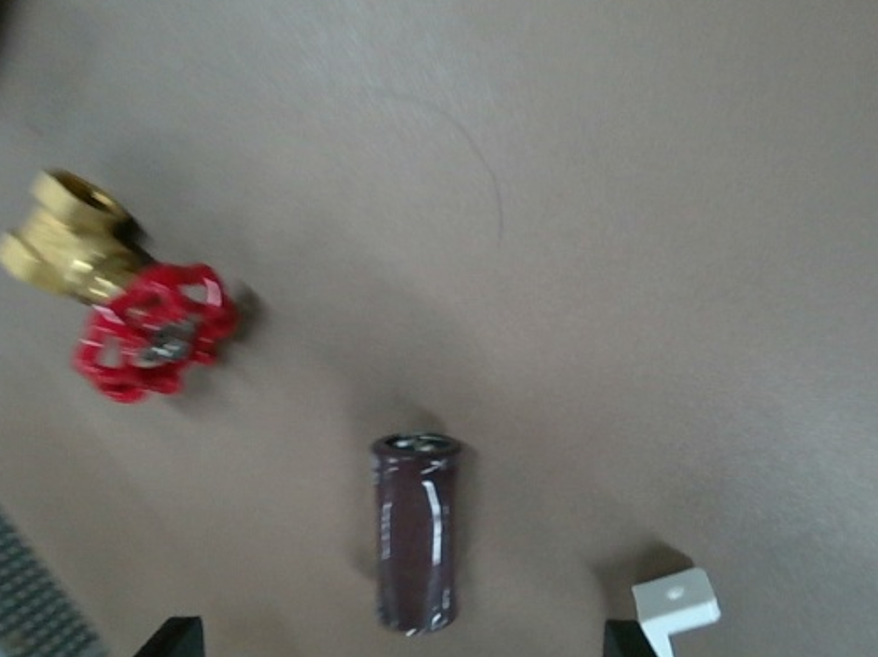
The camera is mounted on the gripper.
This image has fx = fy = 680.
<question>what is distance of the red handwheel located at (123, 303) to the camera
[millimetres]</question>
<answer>It's 189 millimetres away.</answer>
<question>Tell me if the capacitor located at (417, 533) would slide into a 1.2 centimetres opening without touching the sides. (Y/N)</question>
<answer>N</answer>
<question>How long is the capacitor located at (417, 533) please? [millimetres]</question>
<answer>I'd guess 68 millimetres.</answer>
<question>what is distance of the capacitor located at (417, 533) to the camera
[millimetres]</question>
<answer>I'd estimate 221 millimetres.</answer>
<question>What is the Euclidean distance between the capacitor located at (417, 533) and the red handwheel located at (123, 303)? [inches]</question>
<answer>Around 4.4 inches.</answer>
